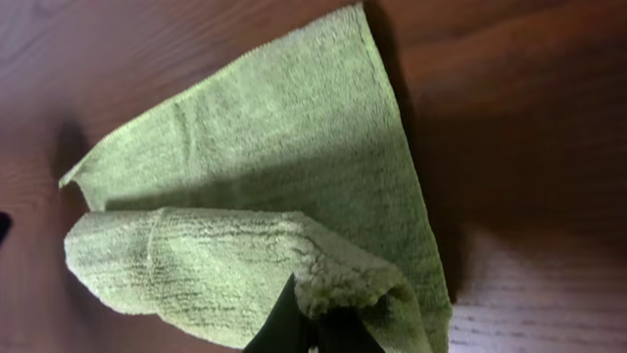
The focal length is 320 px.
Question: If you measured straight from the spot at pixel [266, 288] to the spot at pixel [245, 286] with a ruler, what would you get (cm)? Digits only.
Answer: 1.3

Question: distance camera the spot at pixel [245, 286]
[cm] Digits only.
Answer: 14.3

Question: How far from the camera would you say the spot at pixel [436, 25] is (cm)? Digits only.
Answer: 12.6

